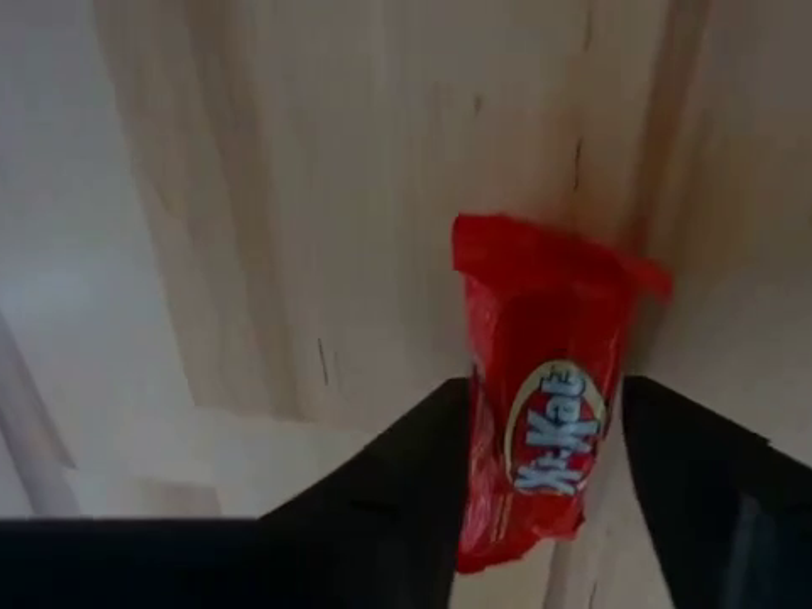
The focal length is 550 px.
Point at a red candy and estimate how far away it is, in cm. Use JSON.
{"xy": [555, 286], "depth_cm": 8.8}
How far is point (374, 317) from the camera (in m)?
0.114
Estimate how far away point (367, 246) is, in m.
0.106
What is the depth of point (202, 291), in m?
0.116
